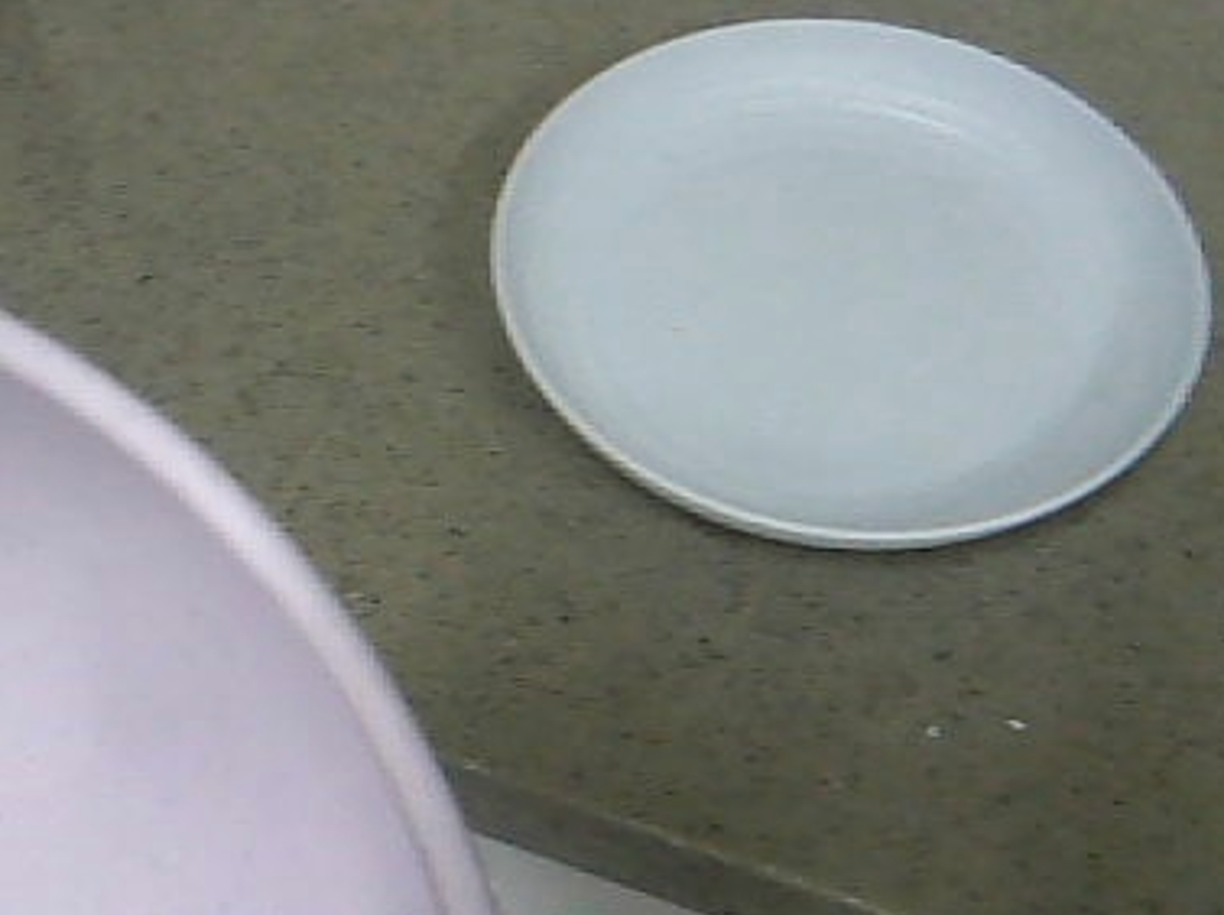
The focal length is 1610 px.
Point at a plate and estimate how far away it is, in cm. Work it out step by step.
Position in the image: (836, 274)
Endpoints: (495, 283), (1209, 283)
Apparent size = 1209 - 495 = 714 px
True size ≈ 22.9 cm
Depth = focal length * true size / apparent size = 1610 * 22.9 / 714 = 51.6 cm
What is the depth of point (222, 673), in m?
0.15
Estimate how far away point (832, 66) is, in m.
0.58
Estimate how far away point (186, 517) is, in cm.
14.1
